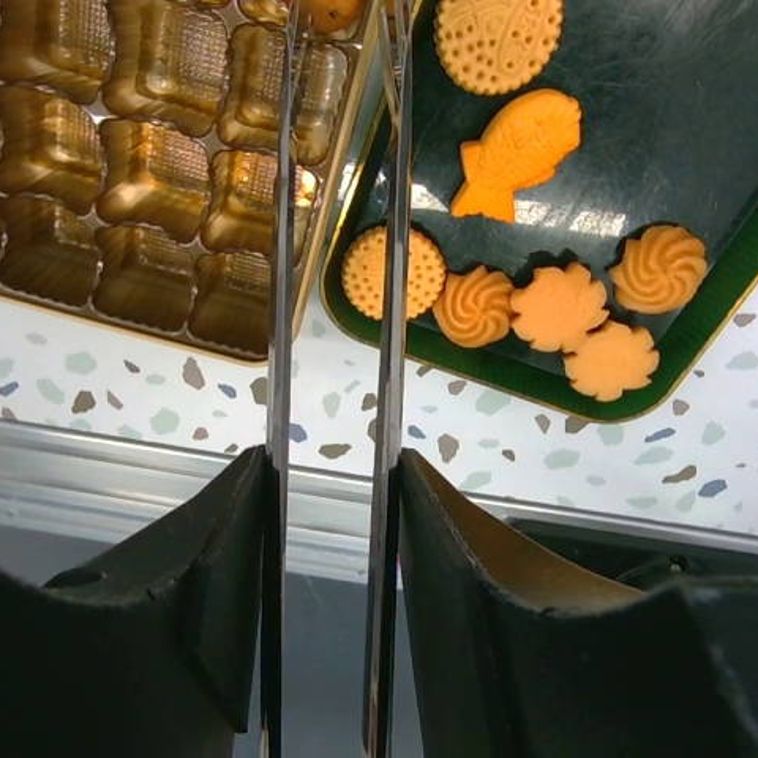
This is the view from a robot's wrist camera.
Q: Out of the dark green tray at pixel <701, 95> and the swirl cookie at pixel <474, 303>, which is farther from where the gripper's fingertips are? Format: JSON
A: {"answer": "dark green tray"}
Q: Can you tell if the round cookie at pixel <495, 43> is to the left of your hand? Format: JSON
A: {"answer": false}
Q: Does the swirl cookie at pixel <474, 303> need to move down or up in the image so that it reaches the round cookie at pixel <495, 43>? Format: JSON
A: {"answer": "up"}
